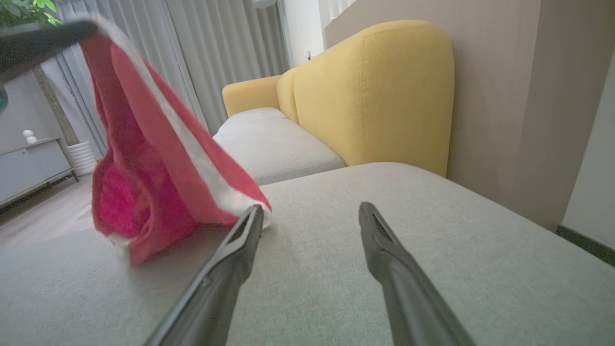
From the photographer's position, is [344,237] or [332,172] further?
[332,172]

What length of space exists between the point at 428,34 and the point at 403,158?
328 mm

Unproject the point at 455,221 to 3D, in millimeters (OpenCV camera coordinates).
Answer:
(195, 39, 310)

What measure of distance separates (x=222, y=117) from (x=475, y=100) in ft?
11.324

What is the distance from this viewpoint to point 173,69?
3150 mm

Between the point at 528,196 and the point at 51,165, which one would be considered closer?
the point at 528,196

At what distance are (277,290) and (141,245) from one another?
19.3 centimetres

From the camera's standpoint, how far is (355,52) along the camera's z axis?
625 mm

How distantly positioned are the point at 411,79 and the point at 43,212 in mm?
2684

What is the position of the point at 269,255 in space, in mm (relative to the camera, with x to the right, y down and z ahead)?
(-48, 79, 293)

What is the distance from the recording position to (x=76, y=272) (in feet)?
1.041

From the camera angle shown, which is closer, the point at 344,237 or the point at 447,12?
the point at 344,237

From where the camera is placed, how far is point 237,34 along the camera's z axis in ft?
10.400

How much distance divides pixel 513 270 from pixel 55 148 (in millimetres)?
3448

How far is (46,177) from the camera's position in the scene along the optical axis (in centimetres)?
210.2

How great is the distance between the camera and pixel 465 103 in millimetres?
666

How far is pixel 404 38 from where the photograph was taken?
0.594 m

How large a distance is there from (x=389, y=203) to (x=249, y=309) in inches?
9.98

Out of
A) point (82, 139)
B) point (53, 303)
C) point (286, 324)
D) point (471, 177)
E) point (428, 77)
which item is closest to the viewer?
point (286, 324)

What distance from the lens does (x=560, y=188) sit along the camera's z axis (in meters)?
0.641

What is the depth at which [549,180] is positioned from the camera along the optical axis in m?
0.622

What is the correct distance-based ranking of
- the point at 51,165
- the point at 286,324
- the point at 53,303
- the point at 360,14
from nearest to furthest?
the point at 286,324, the point at 53,303, the point at 360,14, the point at 51,165

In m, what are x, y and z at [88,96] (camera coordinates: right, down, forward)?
(-2.930, -1.274, 3.045)
